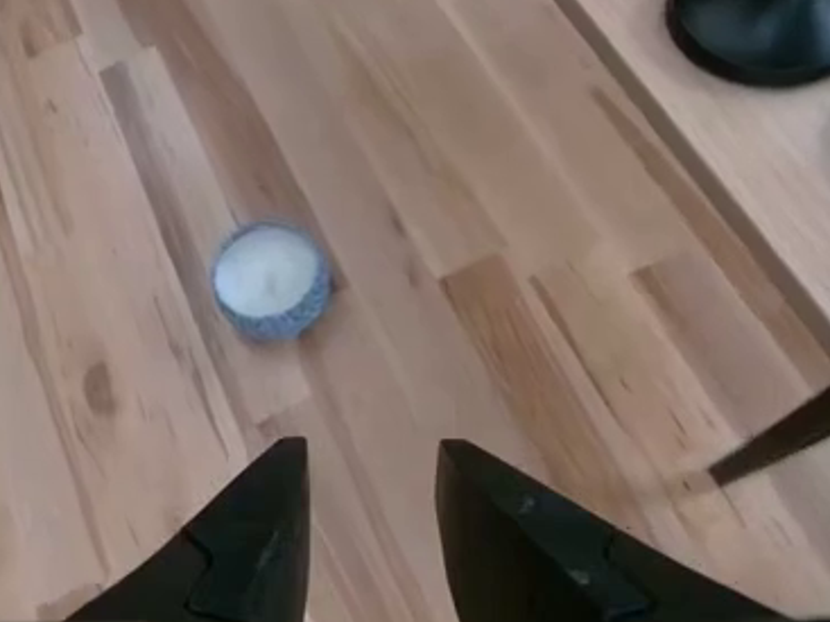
lateral move to align with the white tealight:
left 3.6 centimeters
TCP advance needed to reach the white tealight:
28.6 centimeters
